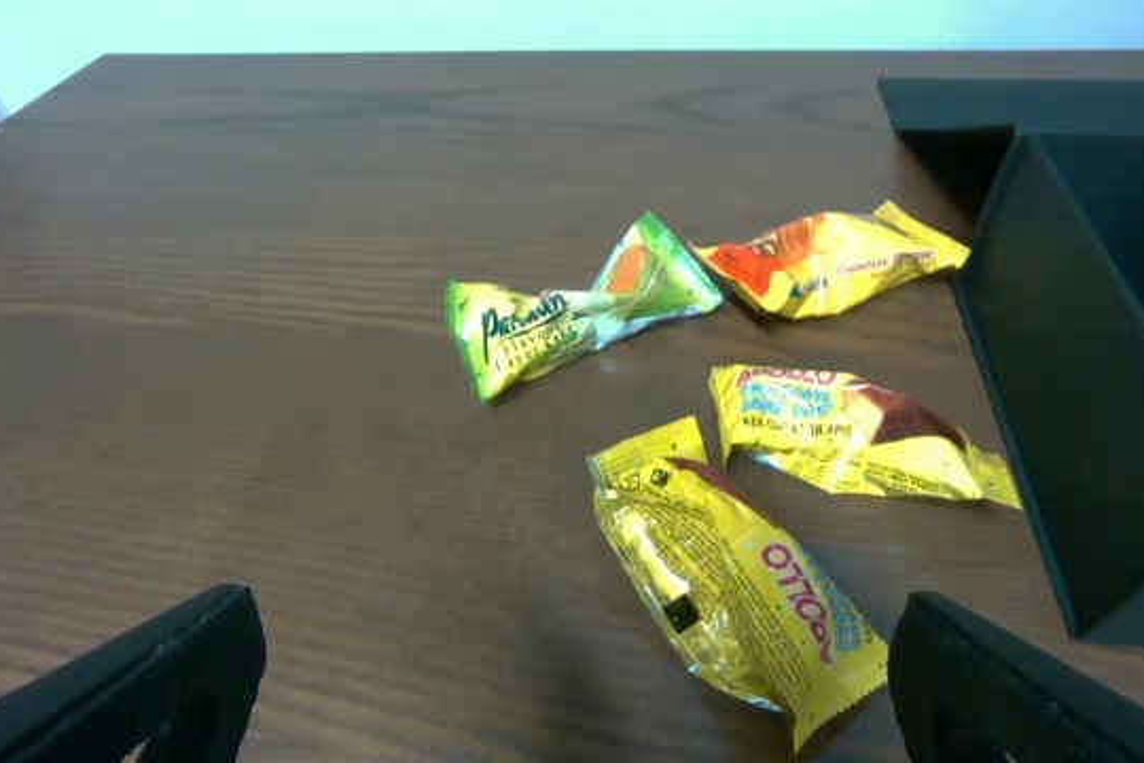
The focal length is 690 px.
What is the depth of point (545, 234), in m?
0.389
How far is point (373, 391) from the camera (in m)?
0.313
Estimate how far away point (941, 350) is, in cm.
30.8
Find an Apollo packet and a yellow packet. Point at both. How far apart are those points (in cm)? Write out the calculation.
Apollo packet: pixel (827, 261), depth: about 31.1 cm
Yellow packet: pixel (774, 639), depth: about 19.8 cm
Gap in the image plane: about 14.1 cm
Depth gap = 31.1 - 19.8 = 11.3 cm
Straight-line distance = sqrt(gap in the image plane^2 + depth gap^2) = sqrt(14.1^2 + 11.3^2) = 18.1 cm
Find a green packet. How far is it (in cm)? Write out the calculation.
Position in the image: (520, 331)
Opposite edges: (458, 345), (686, 254)
Size in the image = sqrt((686 - 458)^2 + (345 - 254)^2) = 245 px
Actual size: about 11.2 cm
Distance from the camera = focal length * actual size / size in the image = 690 * 11.2 / 245 = 31.5 cm
